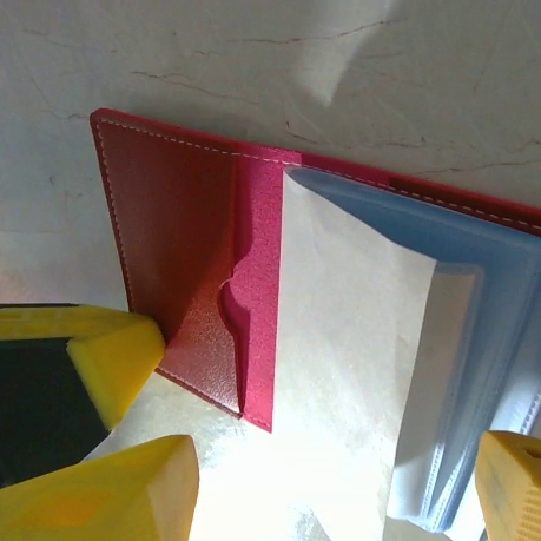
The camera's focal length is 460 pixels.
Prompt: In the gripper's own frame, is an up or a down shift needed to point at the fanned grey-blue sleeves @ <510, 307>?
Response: Up.

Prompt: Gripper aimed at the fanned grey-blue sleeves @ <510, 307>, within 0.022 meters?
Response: No.

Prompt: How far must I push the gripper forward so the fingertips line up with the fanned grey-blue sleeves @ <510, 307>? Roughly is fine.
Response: Approx. 0.02 meters.

